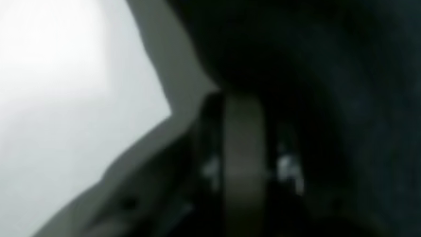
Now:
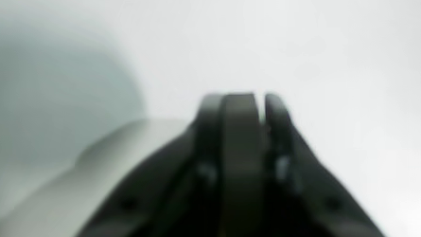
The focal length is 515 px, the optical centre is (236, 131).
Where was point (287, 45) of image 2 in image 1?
out of view
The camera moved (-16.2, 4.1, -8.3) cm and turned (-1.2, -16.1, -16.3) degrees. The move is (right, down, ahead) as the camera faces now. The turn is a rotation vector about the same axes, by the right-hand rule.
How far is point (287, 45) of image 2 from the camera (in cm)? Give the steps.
Match in image 1: out of view, so can't triangulate
Estimated depth ≈ 16.3 cm
